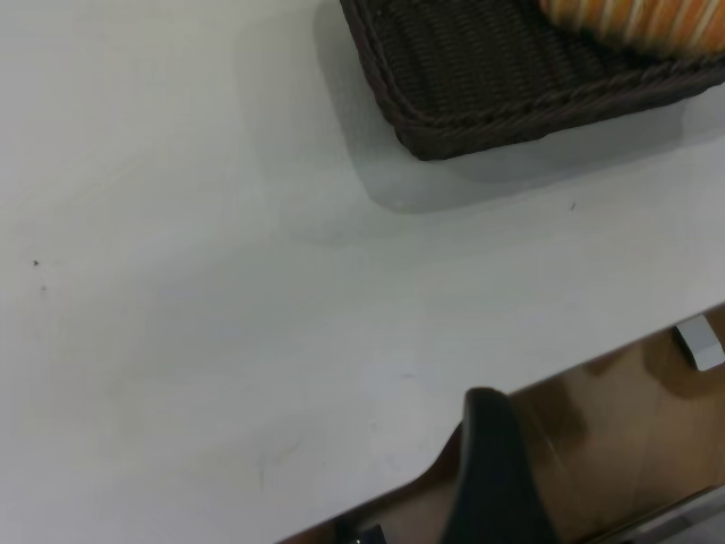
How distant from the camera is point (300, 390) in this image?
45.3 cm

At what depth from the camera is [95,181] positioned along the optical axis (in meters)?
0.503

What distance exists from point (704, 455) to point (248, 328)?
1.248 m

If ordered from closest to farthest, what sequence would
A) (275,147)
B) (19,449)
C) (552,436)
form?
1. (19,449)
2. (275,147)
3. (552,436)

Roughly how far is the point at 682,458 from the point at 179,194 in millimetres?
1255

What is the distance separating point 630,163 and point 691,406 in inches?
42.60

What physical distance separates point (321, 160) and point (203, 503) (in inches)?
9.90

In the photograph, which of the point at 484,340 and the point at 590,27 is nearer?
the point at 484,340

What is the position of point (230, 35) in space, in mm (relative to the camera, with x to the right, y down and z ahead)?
(-111, -194, 553)

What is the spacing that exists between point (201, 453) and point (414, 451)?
0.134 metres

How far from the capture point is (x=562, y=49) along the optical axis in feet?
1.766

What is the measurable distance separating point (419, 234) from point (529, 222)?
8.1 centimetres

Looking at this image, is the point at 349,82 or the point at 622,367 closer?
the point at 349,82

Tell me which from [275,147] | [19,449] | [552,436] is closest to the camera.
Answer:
[19,449]

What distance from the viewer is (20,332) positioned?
1.516 feet

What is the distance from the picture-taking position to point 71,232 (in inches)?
19.23

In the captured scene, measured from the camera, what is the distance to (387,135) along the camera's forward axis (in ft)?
1.723

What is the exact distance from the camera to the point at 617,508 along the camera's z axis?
1.364 meters

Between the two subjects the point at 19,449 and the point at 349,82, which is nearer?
the point at 19,449

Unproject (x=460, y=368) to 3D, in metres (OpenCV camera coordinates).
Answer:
(0.060, 0.059, 0.462)

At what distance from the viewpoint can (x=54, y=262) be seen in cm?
48.0

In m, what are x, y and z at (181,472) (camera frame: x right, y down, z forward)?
(-0.117, 0.119, 0.432)

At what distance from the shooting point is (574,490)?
137.0 centimetres
